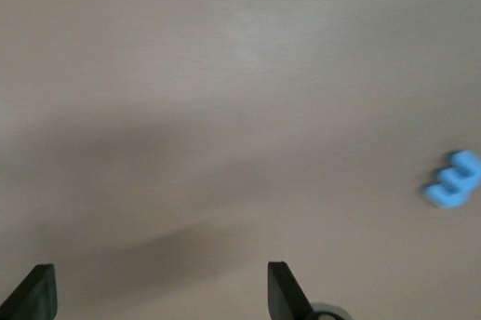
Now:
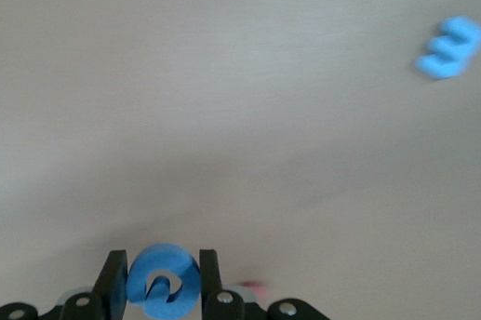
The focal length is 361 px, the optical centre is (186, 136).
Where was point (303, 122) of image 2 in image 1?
[379, 222]
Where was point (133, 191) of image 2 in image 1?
[212, 291]
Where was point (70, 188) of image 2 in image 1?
[146, 289]
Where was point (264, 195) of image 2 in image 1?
[338, 291]
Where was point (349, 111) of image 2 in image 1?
[422, 212]
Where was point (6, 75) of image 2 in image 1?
[80, 174]
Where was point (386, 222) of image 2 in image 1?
[449, 315]
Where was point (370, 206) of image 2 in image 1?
[435, 300]
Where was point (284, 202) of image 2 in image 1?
[355, 297]
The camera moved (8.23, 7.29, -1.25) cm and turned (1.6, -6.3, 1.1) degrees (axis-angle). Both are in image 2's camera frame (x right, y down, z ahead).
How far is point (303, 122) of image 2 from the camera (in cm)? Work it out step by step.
Same point in image 1: (379, 222)
Lens distortion: small
Without the rotation = (379, 222) rotated by (-1.6, 6.3, -1.1) degrees = (437, 235)
Shift in x = 437 - 303 = 134 px
Pixels from centre = 437 - 186 = 251 px
Depth = (focal length × move right - pixels from centre × move ahead) / shift = (361 × 8.23 - 251 × (-1.25)) / 134 = (2971.03 - (-313.75)) / 134 = 3284.78 / 134 = 24.5 cm
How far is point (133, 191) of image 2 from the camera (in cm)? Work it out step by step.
Same point in image 1: (212, 291)
Lens distortion: small
Without the rotation = (212, 291) rotated by (-1.6, 6.3, -1.1) degrees = (256, 305)
Shift in x = 256 - 133 = 123 px
Pixels from centre = 256 - 186 = 70 px
Depth = (focal length × move right - pixels from centre × move ahead) / shift = (361 × 8.23 - 70 × (-1.25)) / 123 = (2971.03 - (-87.5)) / 123 = 3058.53 / 123 = 24.9 cm
